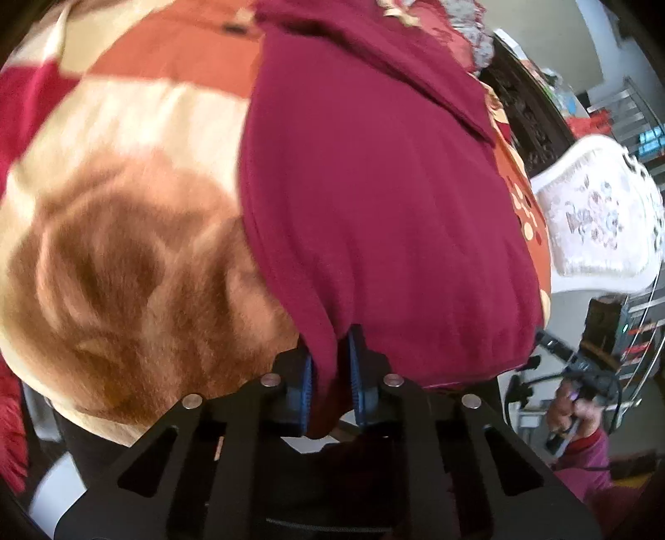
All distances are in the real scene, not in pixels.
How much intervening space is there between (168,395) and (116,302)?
0.142 feet

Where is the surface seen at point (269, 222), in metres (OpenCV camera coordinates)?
(-0.027, -0.022, 0.110)

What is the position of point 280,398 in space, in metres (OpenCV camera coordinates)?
(-0.016, 0.041, 0.074)

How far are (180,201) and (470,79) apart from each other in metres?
0.46

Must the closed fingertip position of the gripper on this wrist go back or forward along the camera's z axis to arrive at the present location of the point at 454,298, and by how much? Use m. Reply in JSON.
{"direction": "forward", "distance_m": 0.023}

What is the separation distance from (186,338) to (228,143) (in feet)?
0.32

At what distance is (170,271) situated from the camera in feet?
0.30

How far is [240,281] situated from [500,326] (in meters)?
0.21

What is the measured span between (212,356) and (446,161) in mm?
237

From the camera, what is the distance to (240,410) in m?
0.06

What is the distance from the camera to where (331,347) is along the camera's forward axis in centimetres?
10.3

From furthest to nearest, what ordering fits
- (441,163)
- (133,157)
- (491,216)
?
(491,216), (441,163), (133,157)

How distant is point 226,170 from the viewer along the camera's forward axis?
0.11 metres

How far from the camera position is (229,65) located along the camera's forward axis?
5.06 inches

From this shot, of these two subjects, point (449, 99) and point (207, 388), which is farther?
point (449, 99)

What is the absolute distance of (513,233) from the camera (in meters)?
0.25

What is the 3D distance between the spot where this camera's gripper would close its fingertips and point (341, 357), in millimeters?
23

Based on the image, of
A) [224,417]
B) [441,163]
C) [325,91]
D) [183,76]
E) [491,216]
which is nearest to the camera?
[224,417]

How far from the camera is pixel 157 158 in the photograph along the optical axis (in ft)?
0.31

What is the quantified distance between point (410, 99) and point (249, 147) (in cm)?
20.3

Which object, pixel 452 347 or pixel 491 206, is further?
pixel 491 206

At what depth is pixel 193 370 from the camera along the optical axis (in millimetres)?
88

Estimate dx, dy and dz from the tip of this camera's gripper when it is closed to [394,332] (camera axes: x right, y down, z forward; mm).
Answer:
(35, -2, 2)

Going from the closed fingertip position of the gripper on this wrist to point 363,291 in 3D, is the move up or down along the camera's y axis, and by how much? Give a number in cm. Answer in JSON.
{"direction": "up", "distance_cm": 2.5}

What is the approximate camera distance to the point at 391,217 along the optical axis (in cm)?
14.5

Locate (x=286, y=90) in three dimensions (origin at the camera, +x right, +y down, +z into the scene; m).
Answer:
(-0.028, -0.120, 0.137)

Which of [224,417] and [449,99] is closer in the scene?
[224,417]
